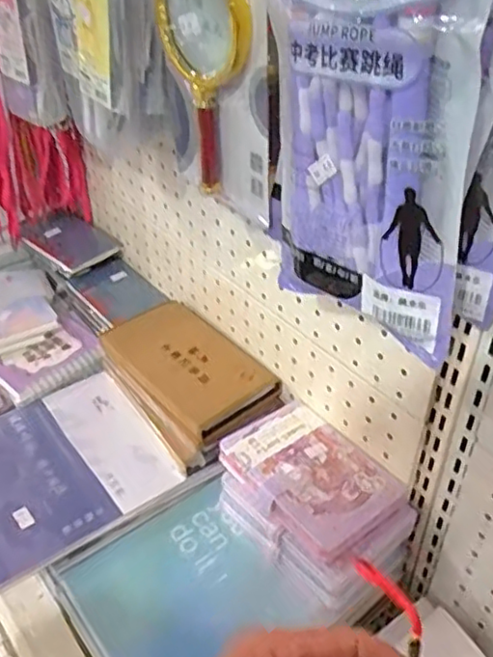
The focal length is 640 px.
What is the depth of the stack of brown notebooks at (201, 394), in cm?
68.5
